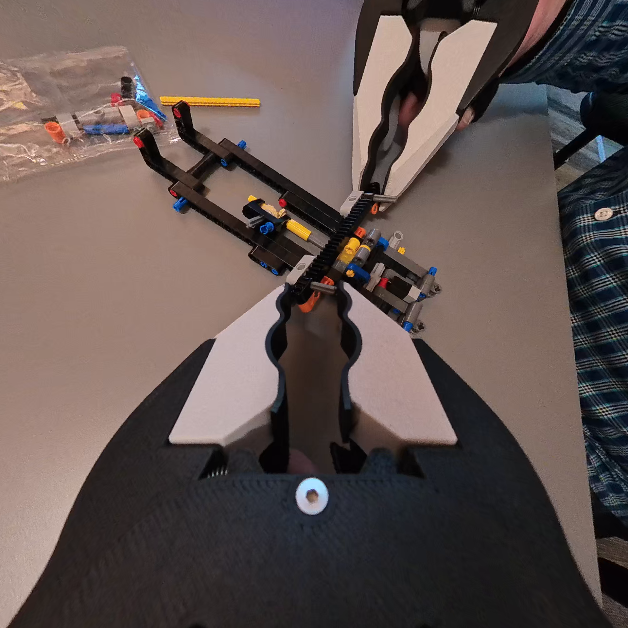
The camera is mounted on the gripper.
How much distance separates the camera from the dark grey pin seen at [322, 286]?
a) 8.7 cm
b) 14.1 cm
b) 14.1 cm
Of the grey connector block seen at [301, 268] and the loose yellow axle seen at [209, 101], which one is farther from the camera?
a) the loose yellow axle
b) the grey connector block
a) the loose yellow axle
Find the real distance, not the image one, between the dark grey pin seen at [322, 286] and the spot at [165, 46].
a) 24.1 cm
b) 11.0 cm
a) 24.1 cm
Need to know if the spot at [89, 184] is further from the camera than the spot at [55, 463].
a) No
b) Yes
b) Yes
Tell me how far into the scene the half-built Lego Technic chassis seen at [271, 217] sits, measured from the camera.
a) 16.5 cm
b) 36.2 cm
a) 16.5 cm
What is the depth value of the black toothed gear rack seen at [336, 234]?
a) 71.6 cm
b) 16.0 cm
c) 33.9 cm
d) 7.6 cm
b) 16.0 cm
